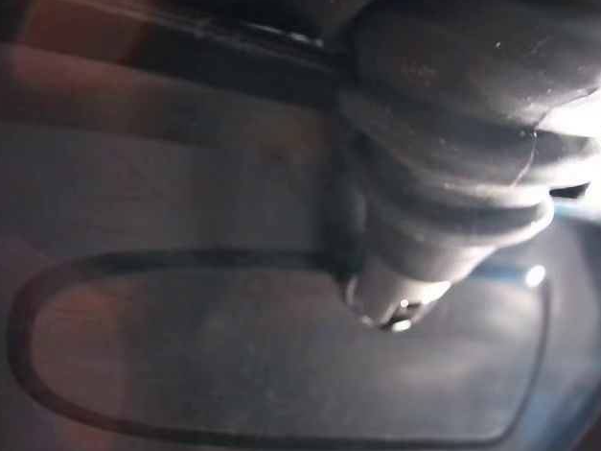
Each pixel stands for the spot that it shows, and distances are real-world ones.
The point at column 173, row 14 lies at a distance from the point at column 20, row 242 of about 3 inches.
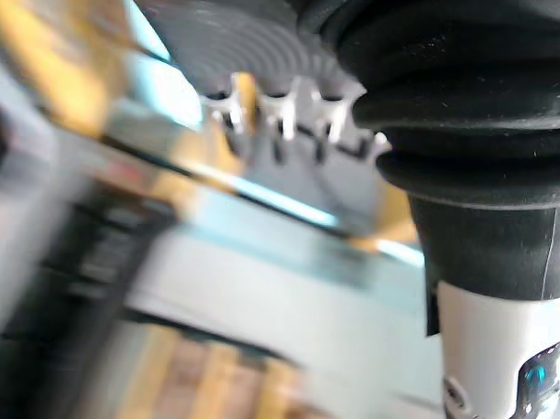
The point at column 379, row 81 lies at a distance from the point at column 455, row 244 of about 2 inches.
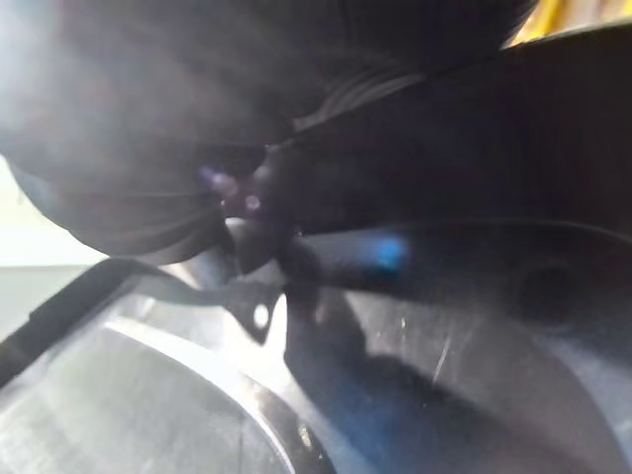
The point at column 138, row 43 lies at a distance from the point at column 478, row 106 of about 4 inches.
